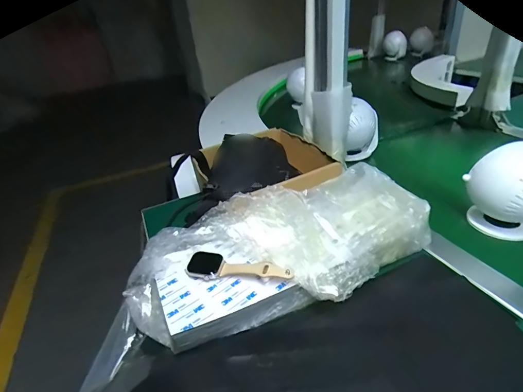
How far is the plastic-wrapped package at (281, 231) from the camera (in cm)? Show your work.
Edge pixels: (124, 300), (427, 205)
Real span ≈ 40.6 cm
Span in the image = √((427 - 124)² + (300 - 205)²) = 318 px
Focal length ≈ 320 px
Depth = focal length × real span / span in the image = 320 × 40.6 / 318 = 40.9 cm
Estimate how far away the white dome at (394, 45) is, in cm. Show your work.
Edge pixels: (394, 30), (394, 60)
Real span ≈ 15.7 cm
Span in the image = 60 - 30 = 30 px
Depth = focal length × real span / span in the image = 320 × 15.7 / 30 = 167.5 cm
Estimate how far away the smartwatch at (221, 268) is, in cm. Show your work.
Edge pixels: (188, 263), (292, 278)
Real span ≈ 12.6 cm
Span in the image = √((292 - 188)² + (278 - 263)²) = 105 px
Depth = focal length × real span / span in the image = 320 × 12.6 / 105 = 38.4 cm
